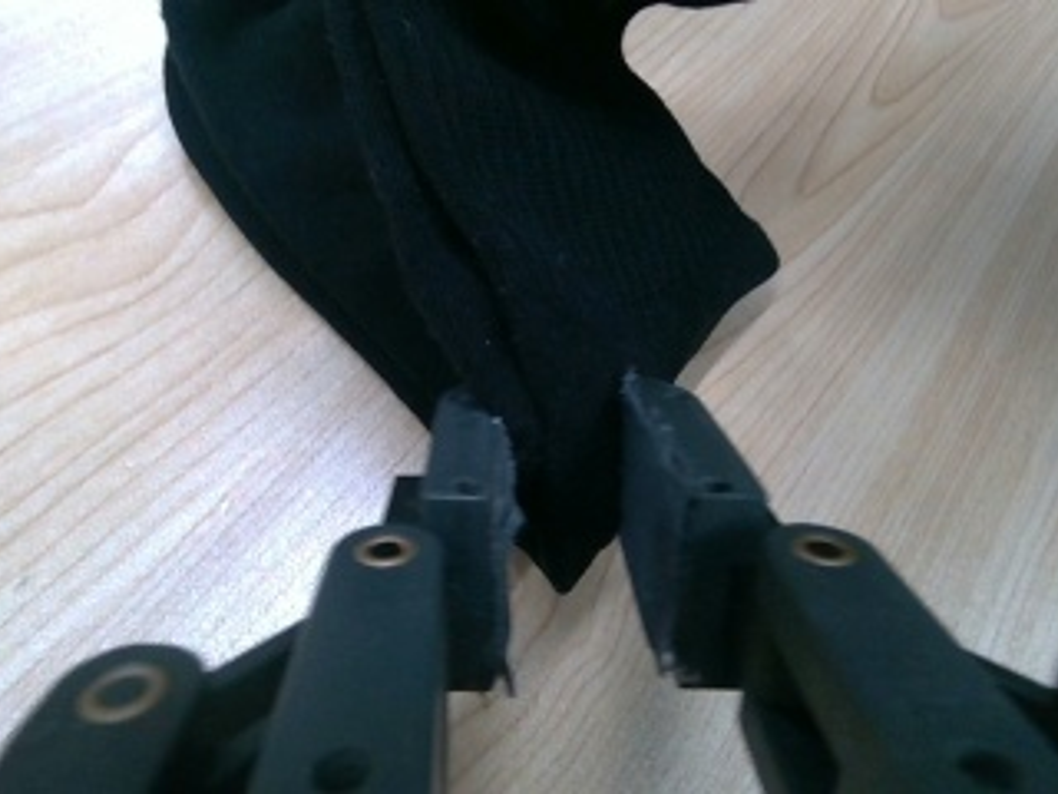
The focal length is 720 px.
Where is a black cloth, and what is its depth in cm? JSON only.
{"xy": [447, 163], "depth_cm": 10.2}
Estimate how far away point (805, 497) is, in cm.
13.8
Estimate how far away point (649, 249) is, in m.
0.13
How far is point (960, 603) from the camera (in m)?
0.13
